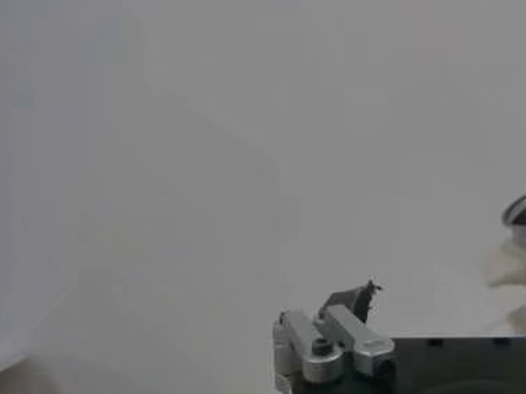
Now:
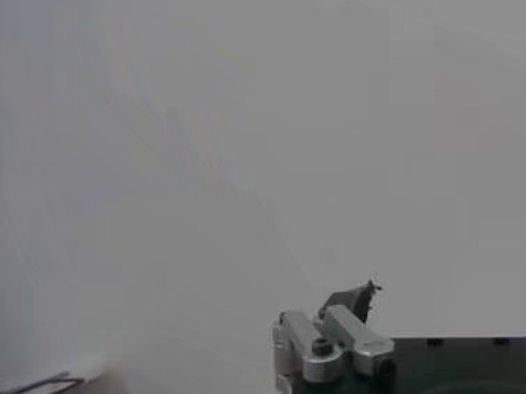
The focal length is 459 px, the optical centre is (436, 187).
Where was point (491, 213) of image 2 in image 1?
[427, 164]
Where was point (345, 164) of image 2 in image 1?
[271, 122]
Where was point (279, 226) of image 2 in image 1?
[204, 191]
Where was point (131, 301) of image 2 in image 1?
[44, 284]
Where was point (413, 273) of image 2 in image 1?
[352, 229]
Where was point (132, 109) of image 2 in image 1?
[15, 71]
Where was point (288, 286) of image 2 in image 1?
[221, 253]
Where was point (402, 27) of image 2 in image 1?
out of view
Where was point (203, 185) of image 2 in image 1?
[114, 153]
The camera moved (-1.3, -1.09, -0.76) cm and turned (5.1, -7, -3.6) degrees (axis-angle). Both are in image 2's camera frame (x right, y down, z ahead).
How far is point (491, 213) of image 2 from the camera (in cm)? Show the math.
In image 1: (427, 164)
Lens distortion: small
Without the rotation = (427, 164) rotated by (-5.1, 7, 3.6) degrees = (483, 206)
Disparity in x = 483 − 491 = -8 px, too small to triangulate
Depth by eye ≈ 70.8 cm
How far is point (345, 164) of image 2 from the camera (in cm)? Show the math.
In image 1: (271, 122)
Lens distortion: small
Without the rotation = (271, 122) rotated by (-5.1, 7, 3.6) degrees = (336, 157)
Disparity in x = 336 − 345 = -9 px, too small to triangulate
Depth by eye ≈ 69.5 cm
